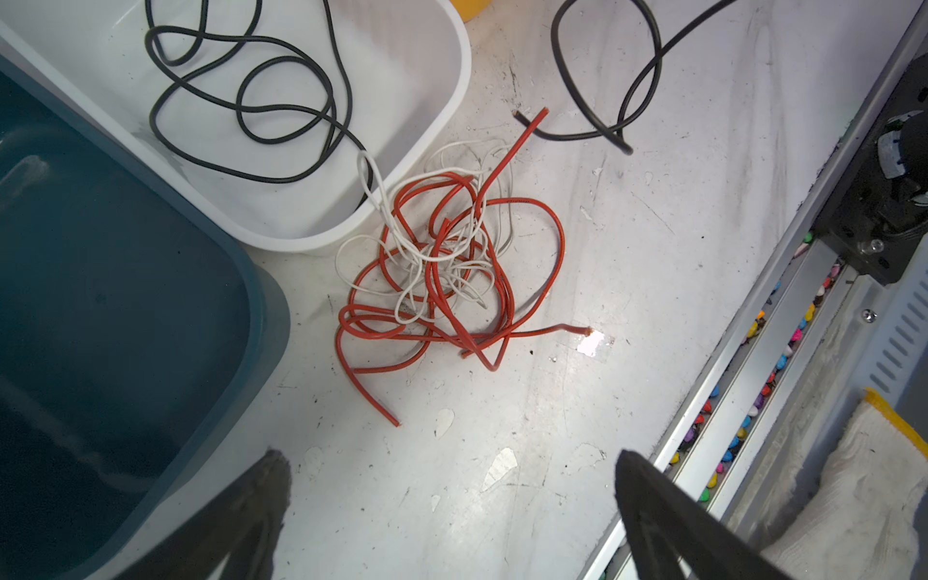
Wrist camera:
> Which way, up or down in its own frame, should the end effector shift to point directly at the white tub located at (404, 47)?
up
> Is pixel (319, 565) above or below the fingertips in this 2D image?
below
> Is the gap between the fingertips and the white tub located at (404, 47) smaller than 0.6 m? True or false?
true
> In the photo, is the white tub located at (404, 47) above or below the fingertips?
above
